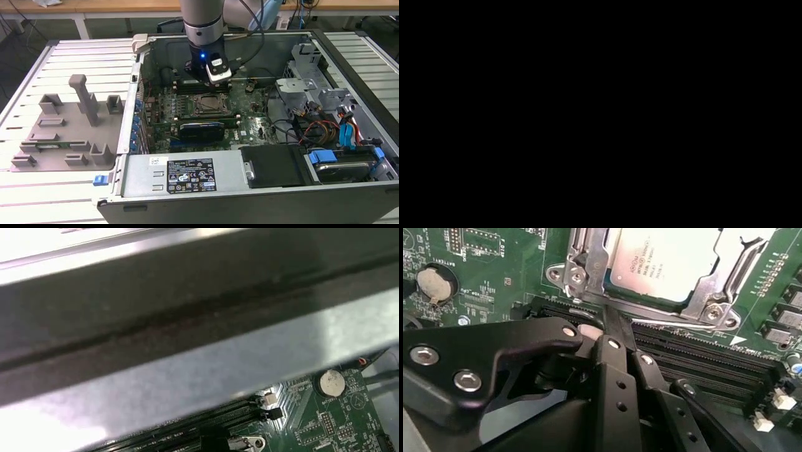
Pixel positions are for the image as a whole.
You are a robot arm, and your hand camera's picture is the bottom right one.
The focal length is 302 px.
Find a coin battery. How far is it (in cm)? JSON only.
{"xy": [434, 284], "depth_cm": 16.8}
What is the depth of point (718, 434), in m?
0.102
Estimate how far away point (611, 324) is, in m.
0.145
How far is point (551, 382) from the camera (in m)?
0.111
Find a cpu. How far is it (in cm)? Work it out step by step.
Pixel: (671, 243)
Edges: (619, 236), (715, 262)
Size in the image = √((715 − 619)² + (262 − 236)²) = 99 px
True size ≈ 4.4 cm
Depth = focal length × true size / size in the image = 302 × 4.4 / 99 = 13.4 cm
